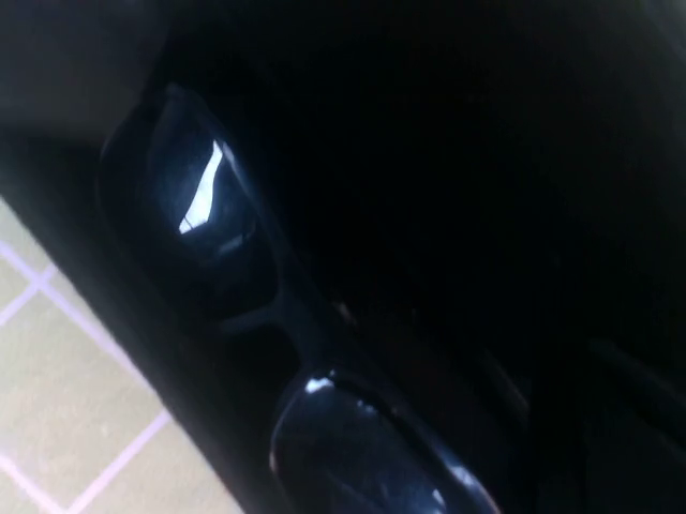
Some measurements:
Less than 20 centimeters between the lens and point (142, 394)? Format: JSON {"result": true}
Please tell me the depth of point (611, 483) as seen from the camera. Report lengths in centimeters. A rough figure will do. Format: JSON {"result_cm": 7}
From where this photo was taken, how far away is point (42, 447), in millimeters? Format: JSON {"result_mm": 168}
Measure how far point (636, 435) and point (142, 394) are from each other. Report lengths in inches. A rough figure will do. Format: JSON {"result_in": 5}
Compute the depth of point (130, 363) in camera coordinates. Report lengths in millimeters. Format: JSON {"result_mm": 169}
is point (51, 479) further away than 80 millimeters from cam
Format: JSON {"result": true}
